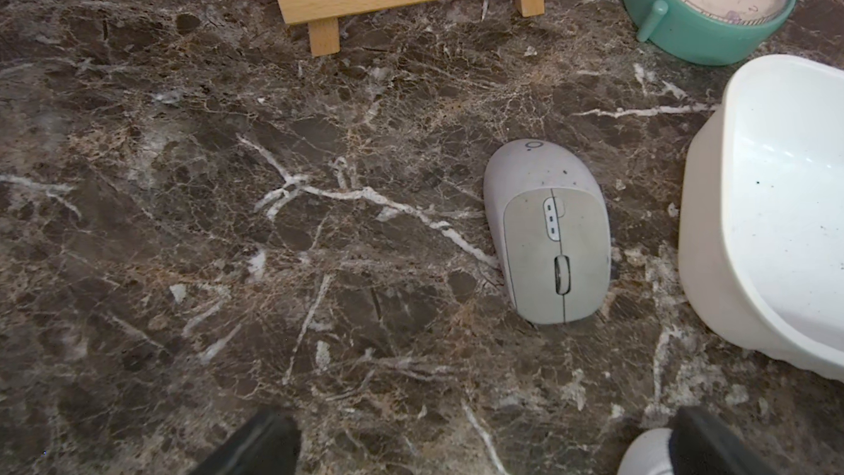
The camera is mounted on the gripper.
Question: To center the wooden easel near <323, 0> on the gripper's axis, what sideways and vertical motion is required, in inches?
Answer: left 3.7 inches, then up 2.6 inches

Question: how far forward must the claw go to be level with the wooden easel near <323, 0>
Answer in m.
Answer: 0.206 metres

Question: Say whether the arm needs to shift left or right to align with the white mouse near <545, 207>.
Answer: right

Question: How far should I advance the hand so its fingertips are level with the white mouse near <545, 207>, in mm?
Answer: 134 millimetres

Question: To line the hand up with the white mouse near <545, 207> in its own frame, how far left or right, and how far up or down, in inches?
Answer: right 1.3 inches, then down 0.9 inches

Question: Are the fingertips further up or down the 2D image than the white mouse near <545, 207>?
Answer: down

